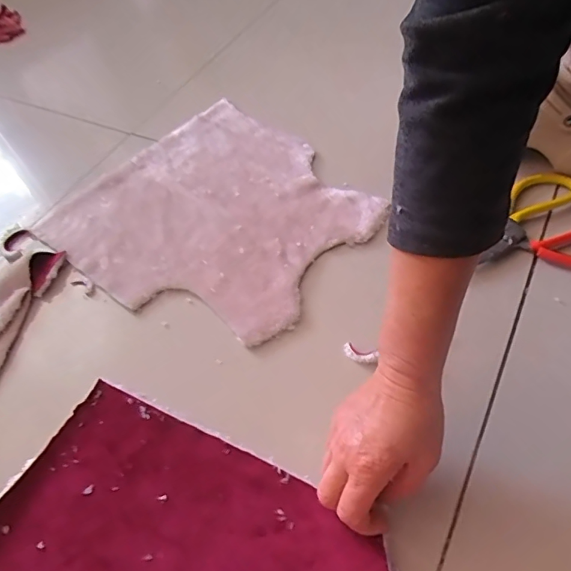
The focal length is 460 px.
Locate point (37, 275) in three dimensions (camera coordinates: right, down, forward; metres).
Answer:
(-0.281, -0.011, 0.526)

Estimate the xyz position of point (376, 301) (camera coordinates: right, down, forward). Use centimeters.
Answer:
(9.6, 1.7, 48.8)

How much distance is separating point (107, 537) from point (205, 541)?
0.08 metres

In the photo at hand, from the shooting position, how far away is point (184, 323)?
492mm

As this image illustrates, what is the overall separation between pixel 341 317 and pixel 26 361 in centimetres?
32.5

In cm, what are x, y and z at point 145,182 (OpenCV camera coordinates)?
(-18.7, -13.8, 62.0)

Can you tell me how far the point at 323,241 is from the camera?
529 mm

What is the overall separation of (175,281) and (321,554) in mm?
306

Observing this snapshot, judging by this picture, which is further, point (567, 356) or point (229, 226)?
point (229, 226)

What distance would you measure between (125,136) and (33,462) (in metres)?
0.45

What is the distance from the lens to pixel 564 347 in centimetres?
43.3

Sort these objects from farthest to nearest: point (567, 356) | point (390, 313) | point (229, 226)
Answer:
point (229, 226) > point (567, 356) > point (390, 313)

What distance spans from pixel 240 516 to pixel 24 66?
0.92 meters

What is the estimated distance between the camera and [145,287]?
0.52 meters

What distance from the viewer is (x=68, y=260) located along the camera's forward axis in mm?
547

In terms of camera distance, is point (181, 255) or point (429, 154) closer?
point (429, 154)

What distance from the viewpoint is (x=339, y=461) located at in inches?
13.62

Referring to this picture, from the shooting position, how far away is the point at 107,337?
48.7 centimetres

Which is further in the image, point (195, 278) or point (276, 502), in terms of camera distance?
point (195, 278)

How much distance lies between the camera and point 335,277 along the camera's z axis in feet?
1.66

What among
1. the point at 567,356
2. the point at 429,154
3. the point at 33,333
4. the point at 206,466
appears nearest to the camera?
the point at 429,154

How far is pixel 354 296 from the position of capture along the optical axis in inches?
19.38

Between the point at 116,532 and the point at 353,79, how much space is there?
153.2 centimetres
